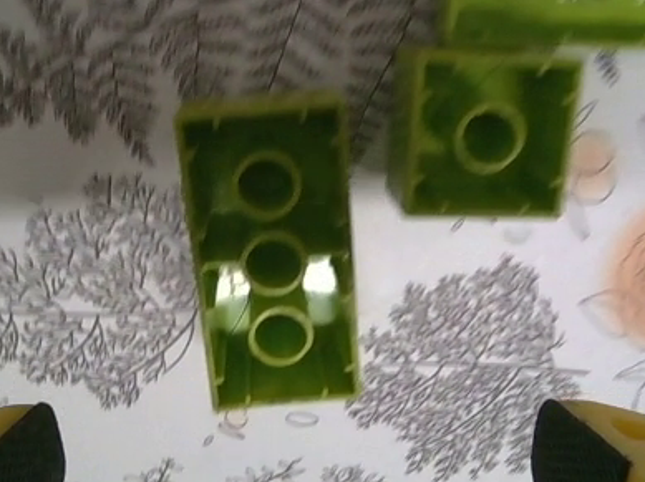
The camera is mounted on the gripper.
the green lego brick seen at (262, 161) width: 1.2 in
the green lego brick seen at (262, 161) depth from viewpoint: 4.9 in
the green lego brick seen at (262, 161) tip-to-tip length: 2.5 in
